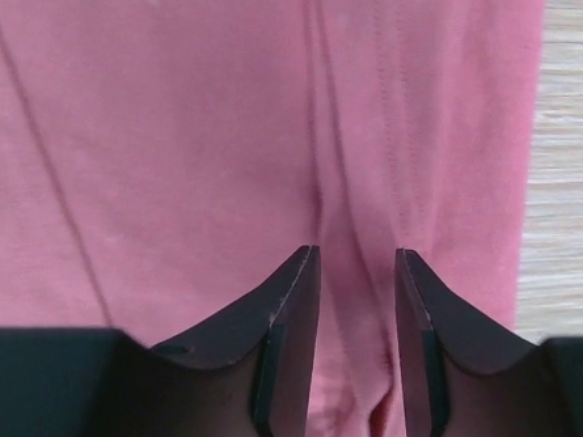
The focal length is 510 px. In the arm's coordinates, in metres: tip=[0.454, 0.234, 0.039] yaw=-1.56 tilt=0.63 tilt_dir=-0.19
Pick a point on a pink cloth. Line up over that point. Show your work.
Pink cloth: pixel (359, 147)
Where the gripper would land: (345, 235)
Gap right in the picture ≈ 0.004 m
Gap up in the picture ≈ 0.030 m
Picture right, in the arm's axes = (cos(yaw), sin(yaw)) = (cos(-1.56), sin(-1.56)) = (0.011, -1.000)
Picture up, in the arm's axes = (-sin(yaw), cos(yaw)) = (1.000, 0.011)
Move = gap right * picture right + gap up * picture up = 0.004 * (0.011, -1.000) + 0.030 * (1.000, 0.011) = (0.030, -0.004) m
Goal = tip + move = (0.454, 0.234) + (0.030, -0.004) = (0.484, 0.230) m
Distance to move = sqrt(0.030^2 + (-0.004)^2) = 0.030 m
Lined up already (within 0.02 m)? 0.030 >= 0.02, so no
